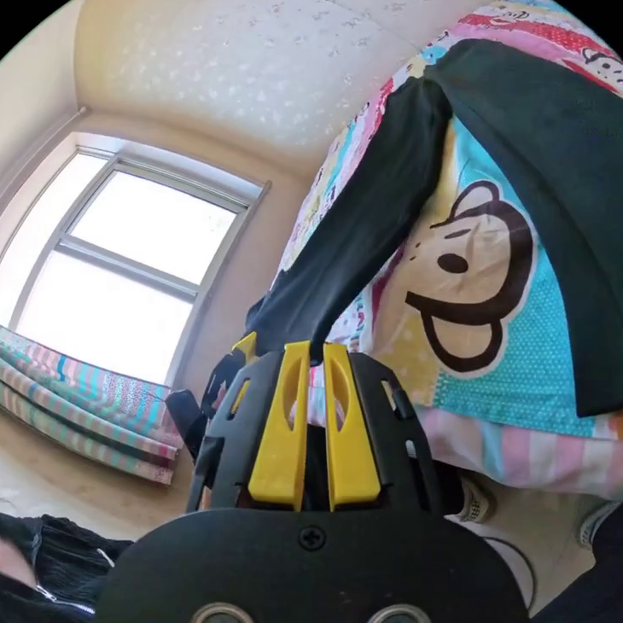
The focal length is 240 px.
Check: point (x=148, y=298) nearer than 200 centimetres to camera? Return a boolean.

True

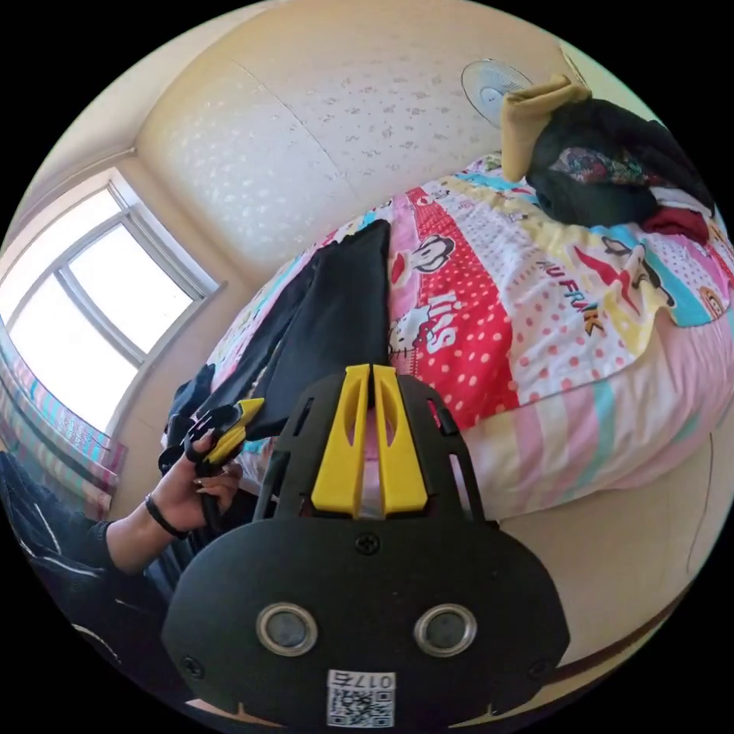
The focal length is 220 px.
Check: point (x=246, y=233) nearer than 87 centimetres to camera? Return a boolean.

False

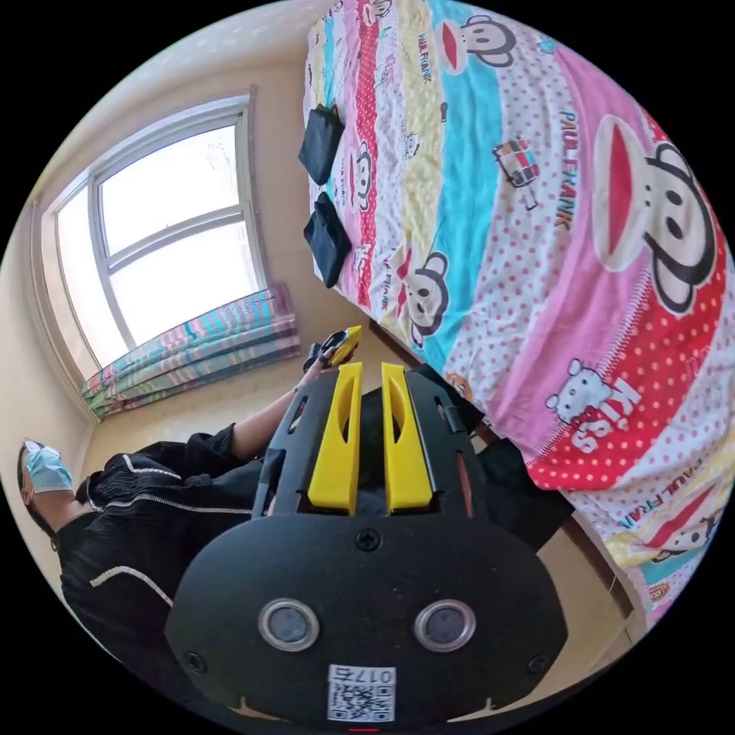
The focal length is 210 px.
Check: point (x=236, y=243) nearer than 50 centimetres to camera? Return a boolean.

False

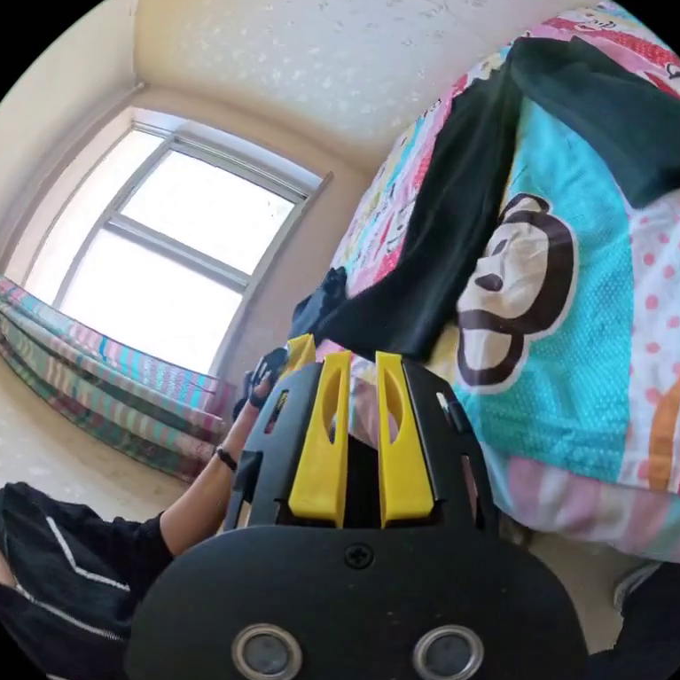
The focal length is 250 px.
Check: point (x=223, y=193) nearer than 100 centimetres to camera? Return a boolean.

False

